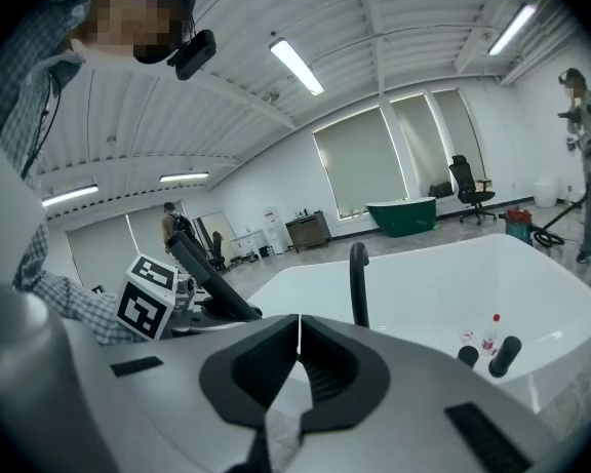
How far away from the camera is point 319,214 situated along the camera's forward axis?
132.13 inches

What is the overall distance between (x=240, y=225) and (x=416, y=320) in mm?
4922

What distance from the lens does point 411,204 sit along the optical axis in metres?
2.141

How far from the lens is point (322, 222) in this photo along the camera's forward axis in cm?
338.6

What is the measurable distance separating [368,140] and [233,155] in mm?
3332

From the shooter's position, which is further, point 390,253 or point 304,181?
point 304,181

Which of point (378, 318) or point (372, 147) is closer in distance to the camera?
point (378, 318)

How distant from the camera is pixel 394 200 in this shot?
9.720ft

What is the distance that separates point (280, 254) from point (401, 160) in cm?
354.4

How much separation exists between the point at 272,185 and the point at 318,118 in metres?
1.985

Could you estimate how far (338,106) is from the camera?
250.6 cm

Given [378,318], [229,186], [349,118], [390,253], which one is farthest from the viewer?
[229,186]

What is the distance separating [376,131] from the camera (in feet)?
8.761

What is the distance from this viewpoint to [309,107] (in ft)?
8.612

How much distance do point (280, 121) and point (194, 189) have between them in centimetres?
367.2

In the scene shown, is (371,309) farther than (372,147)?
No

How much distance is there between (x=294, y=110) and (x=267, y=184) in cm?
194.3

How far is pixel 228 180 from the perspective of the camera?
4520mm

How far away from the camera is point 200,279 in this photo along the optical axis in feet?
0.525

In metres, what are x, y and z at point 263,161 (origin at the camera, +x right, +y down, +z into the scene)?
(-0.866, -1.998, 3.853)

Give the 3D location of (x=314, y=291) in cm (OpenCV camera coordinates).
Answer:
(12.5, 36.6, 98.3)

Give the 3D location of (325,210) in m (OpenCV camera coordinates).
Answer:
(0.718, -0.611, 3.599)

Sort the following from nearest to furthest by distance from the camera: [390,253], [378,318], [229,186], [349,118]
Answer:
[378,318]
[390,253]
[349,118]
[229,186]
